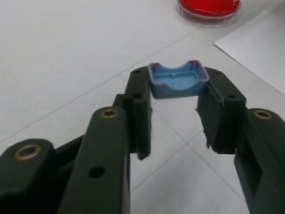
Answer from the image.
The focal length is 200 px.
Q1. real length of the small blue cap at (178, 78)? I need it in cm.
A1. 3.0 cm.

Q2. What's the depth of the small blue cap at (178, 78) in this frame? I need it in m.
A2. Estimated at 0.111 m.

